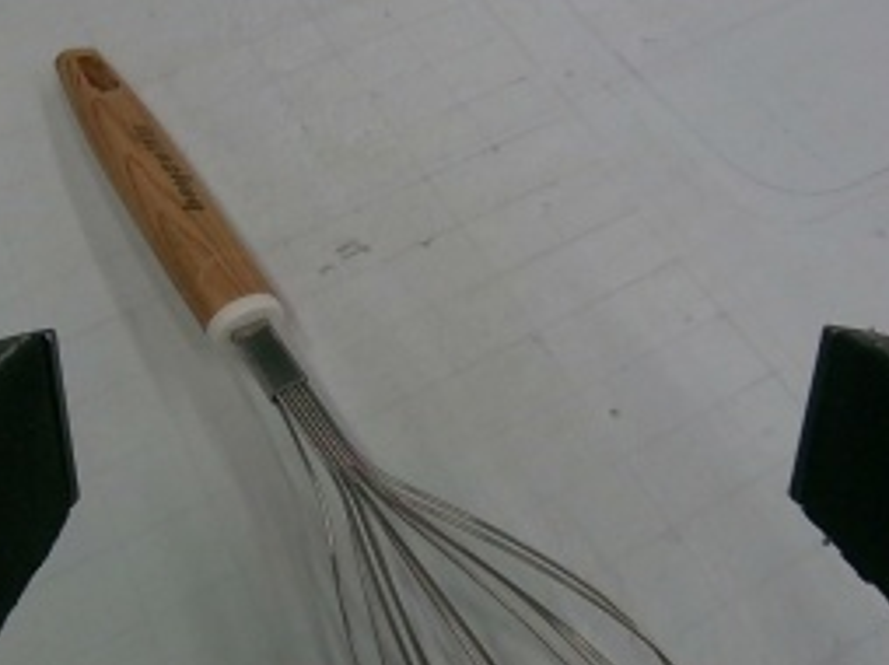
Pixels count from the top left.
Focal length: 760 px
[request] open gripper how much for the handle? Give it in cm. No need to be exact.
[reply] 2 cm
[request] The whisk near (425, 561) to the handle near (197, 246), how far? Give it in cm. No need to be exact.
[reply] 9 cm
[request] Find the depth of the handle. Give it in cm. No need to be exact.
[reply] 19 cm
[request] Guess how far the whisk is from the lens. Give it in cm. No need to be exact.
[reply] 17 cm
